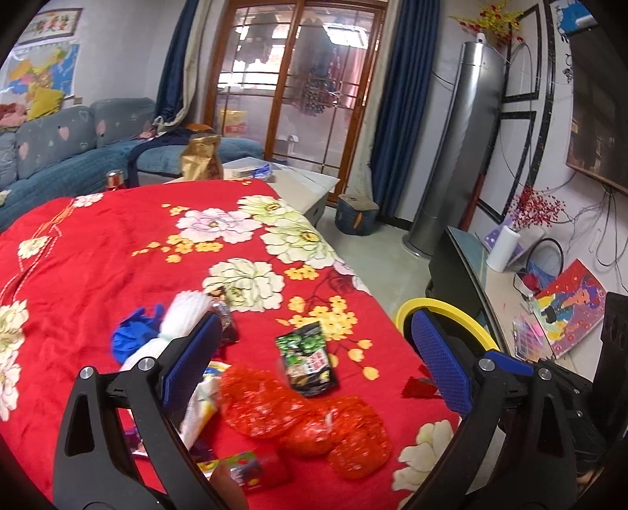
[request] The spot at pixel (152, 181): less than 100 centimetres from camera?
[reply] No
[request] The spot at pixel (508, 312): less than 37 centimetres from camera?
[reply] No
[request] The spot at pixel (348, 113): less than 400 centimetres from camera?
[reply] Yes
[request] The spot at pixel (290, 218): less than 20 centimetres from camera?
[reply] No
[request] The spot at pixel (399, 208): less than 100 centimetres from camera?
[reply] No
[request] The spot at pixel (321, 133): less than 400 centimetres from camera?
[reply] Yes
